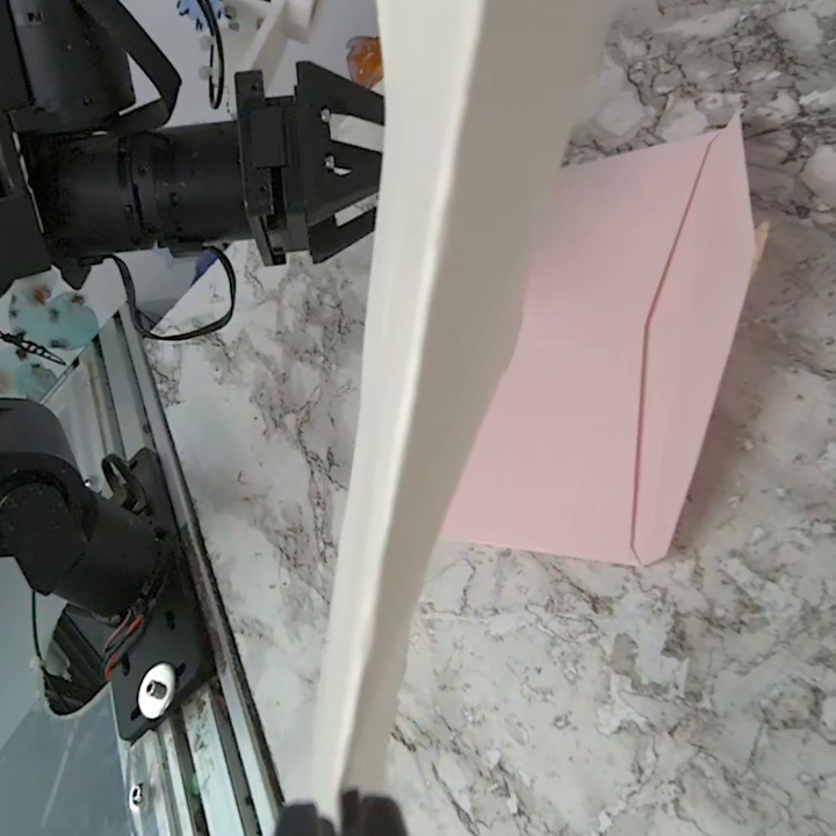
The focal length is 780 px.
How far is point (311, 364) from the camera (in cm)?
52.2
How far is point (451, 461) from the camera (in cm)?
8.0
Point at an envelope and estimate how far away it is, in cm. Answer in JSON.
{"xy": [606, 366], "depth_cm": 36.8}
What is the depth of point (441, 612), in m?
0.37
